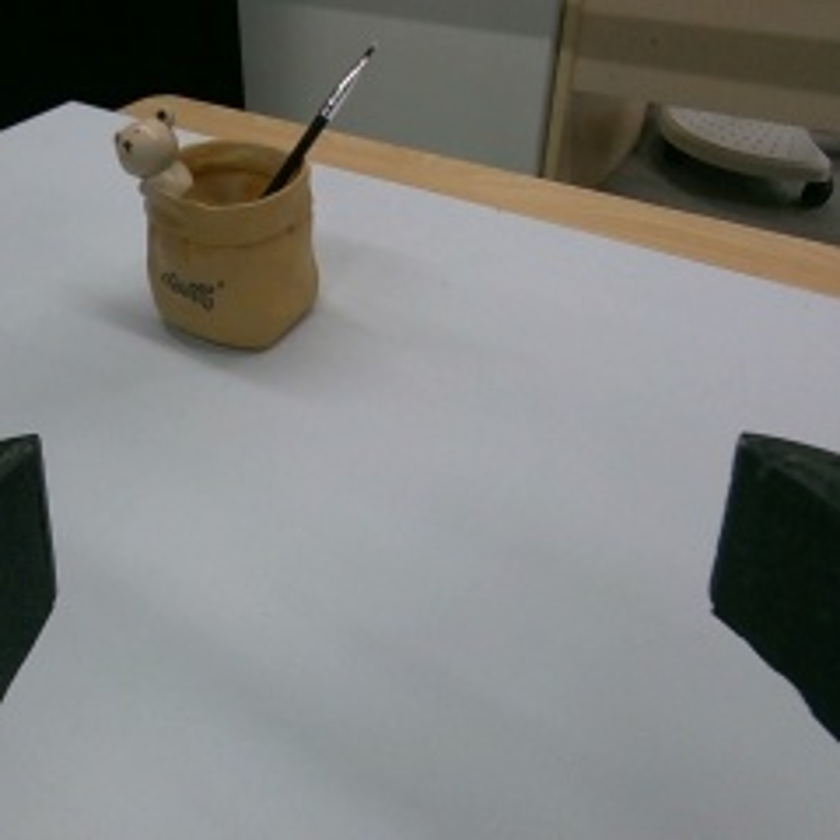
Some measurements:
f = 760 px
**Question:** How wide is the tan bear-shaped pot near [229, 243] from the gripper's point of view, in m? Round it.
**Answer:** Around 0.08 m

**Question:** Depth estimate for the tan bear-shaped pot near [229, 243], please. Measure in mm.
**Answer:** Around 332 mm

